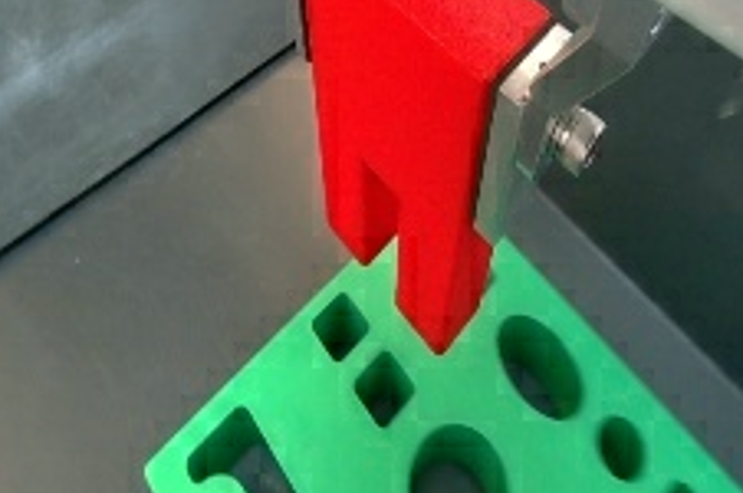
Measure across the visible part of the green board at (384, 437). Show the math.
Actual span ≈ 28.0 cm
Endpoints: (175, 437), (688, 437)
Span in the image = 688 − 175 = 513 px
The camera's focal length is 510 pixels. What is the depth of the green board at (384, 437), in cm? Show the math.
Distance from the camera = focal length × actual span / span in the image = 510 × 28.0 / 513 = 27.8 cm
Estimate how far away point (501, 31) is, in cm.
11.3
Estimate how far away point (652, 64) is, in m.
0.32
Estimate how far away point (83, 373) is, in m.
0.34
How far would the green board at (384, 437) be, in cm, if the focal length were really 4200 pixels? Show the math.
Distance from the camera = focal length × actual span / span in the image = 4200 × 28.0 / 513 = 229.2 cm
